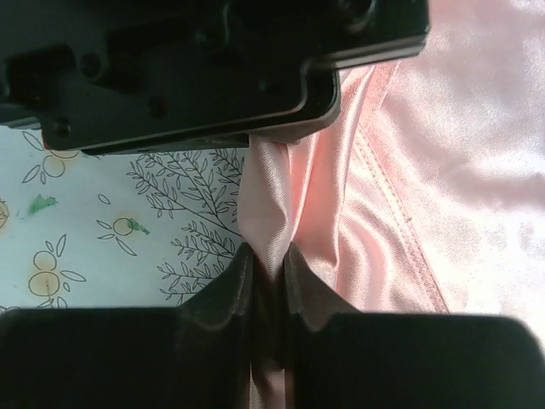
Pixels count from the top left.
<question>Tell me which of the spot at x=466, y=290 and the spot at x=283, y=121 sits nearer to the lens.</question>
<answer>spot at x=283, y=121</answer>
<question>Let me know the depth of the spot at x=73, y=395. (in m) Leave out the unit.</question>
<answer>0.029</answer>
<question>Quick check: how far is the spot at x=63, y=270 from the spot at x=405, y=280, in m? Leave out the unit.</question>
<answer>0.157</answer>
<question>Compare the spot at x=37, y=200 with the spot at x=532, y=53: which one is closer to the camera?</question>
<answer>spot at x=37, y=200</answer>
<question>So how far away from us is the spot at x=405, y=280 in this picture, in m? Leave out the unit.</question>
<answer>0.161</answer>
